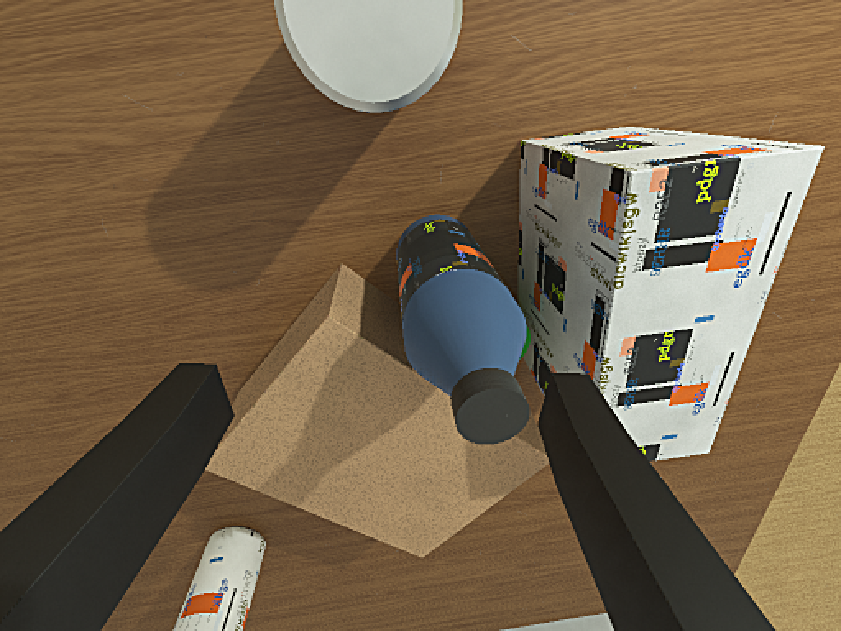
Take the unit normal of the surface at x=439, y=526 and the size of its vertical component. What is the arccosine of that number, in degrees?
around 0°
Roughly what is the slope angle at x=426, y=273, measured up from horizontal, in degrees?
around 90°
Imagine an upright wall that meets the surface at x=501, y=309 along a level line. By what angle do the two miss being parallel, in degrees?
around 28°
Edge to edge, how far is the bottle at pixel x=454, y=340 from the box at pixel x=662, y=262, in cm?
around 4 cm
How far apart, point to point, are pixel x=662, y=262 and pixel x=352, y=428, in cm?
around 22 cm
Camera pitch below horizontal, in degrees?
around 61°
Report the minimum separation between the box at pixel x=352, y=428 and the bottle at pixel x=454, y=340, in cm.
around 2 cm
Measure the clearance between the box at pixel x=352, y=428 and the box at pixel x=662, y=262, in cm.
around 3 cm
